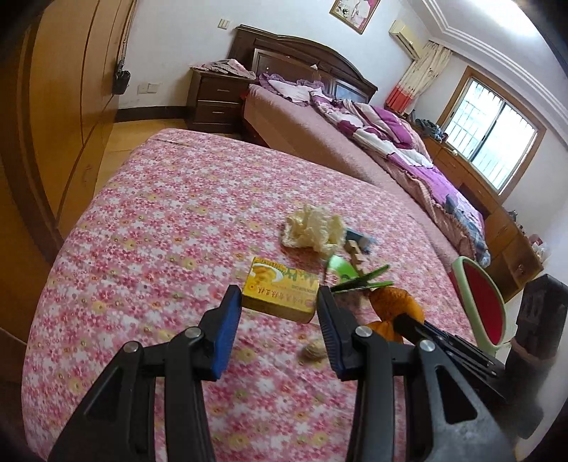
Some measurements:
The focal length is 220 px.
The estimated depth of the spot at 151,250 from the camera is 0.171 m.
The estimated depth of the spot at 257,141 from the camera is 1.483 m.
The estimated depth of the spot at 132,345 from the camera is 0.062 m.
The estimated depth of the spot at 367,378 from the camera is 0.054 m.
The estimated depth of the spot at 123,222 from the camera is 0.176 m.
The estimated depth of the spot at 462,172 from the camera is 2.112 m.
